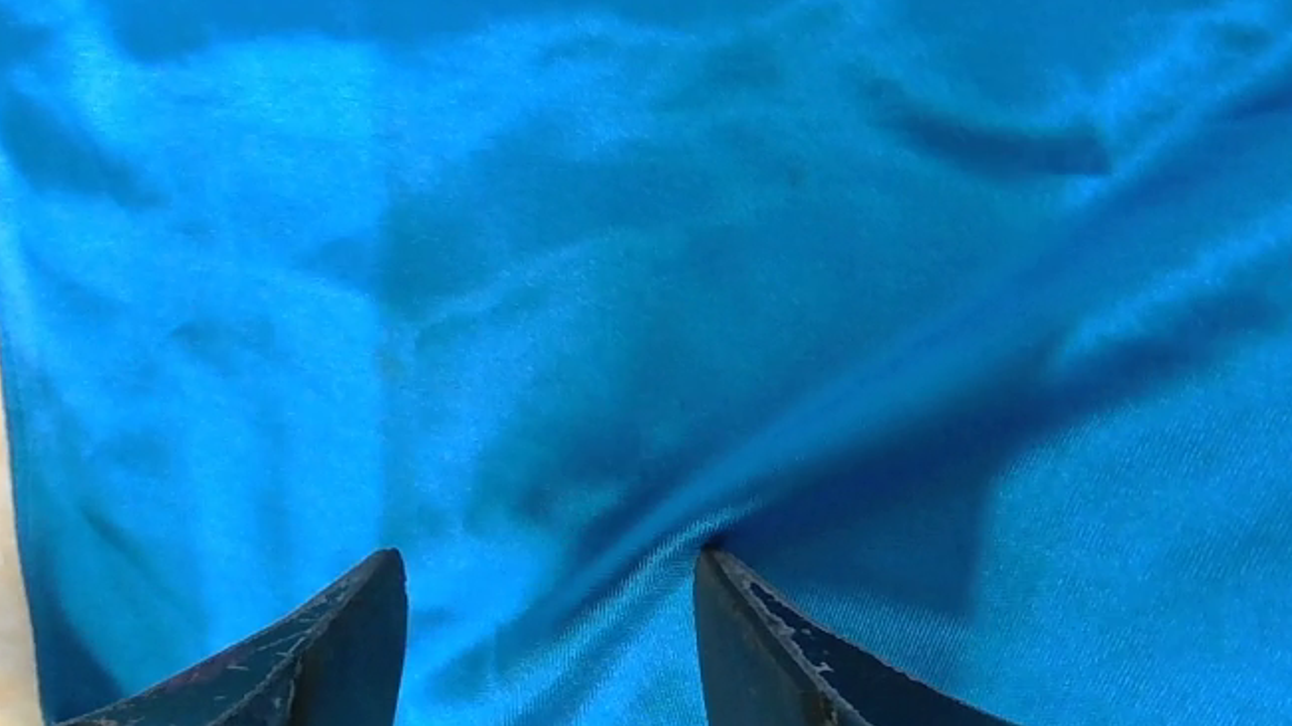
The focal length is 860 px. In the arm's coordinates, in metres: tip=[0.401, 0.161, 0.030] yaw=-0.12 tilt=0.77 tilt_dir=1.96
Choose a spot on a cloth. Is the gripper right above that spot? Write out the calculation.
Cloth: pixel (874, 274)
Spot straight below the gripper: (572, 553)
Offset right in the picture ≈ 0.048 m
Offset up in the picture ≈ 0.051 m
Picture right, in the arm's axes = (cos(yaw), sin(yaw)) = (cos(-0.12), sin(-0.12)) = (0.993, -0.120)
Picture up, in the arm's axes = (-sin(yaw), cos(yaw)) = (0.120, 0.993)
Move = offset right × picture right + offset up × picture up = 0.048 × (0.993, -0.120) + 0.051 × (0.120, 0.993) = (0.054, 0.045) m
Target = tip + move = (0.401, 0.161) + (0.054, 0.045) = (0.455, 0.206) m
Distance to move = √(0.054² + 0.045²) = 0.070 m
Lined up (within 0.02 m)? 0.070 ≥ 0.02, so no
